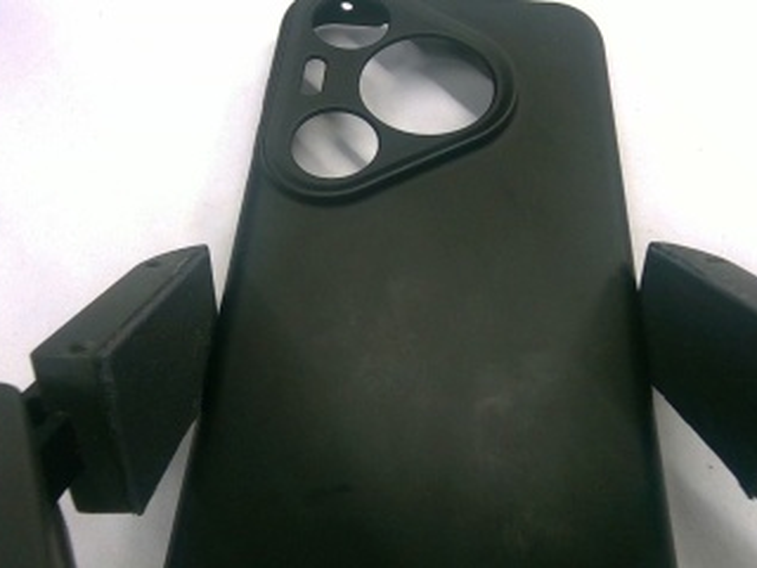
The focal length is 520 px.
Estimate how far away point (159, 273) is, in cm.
7.8
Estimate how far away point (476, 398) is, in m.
0.08
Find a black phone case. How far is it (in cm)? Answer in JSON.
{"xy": [426, 434], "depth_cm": 7.7}
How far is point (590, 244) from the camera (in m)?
0.09
